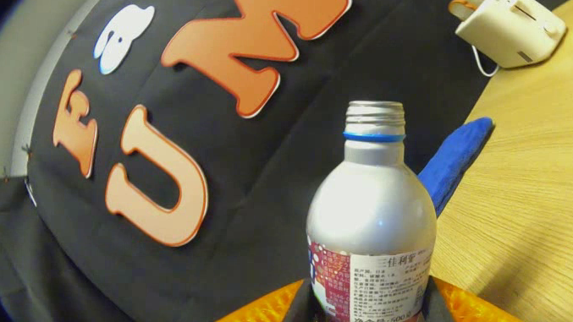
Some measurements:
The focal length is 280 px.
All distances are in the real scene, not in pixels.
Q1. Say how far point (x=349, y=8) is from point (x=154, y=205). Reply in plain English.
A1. I'd say 0.679 m.

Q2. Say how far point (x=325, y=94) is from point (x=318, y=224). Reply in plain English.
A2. I'd say 0.485 m.

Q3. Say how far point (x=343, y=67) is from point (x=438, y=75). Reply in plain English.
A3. I'd say 0.223 m.

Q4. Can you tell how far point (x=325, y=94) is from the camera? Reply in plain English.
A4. Roughly 0.550 m.

